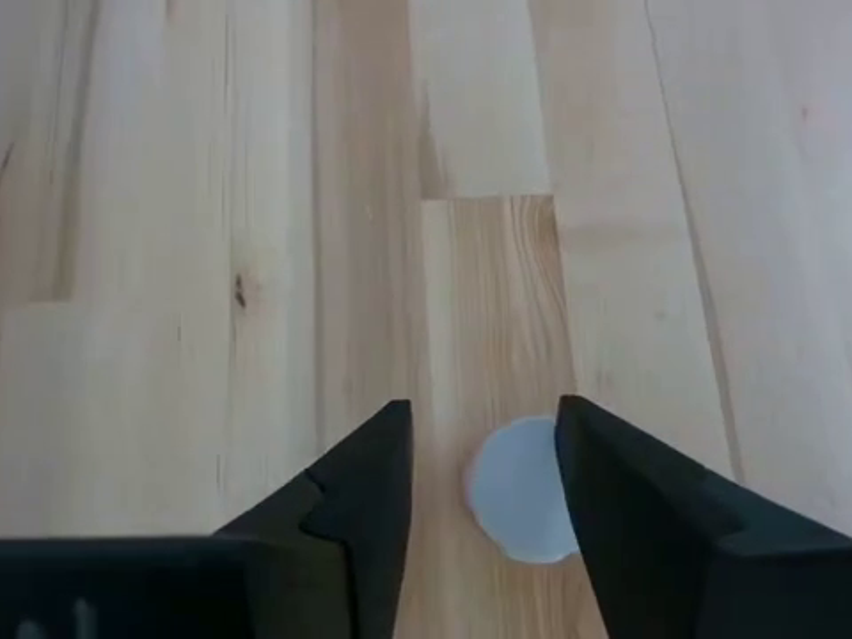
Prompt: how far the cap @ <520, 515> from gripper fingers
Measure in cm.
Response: 1.7

